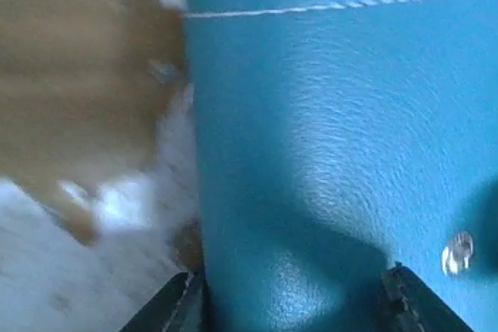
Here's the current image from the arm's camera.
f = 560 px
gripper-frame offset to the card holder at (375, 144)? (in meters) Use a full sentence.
For the tool tip to get to the card holder, move it 0.013 m right, 0.030 m up and 0.004 m forward.

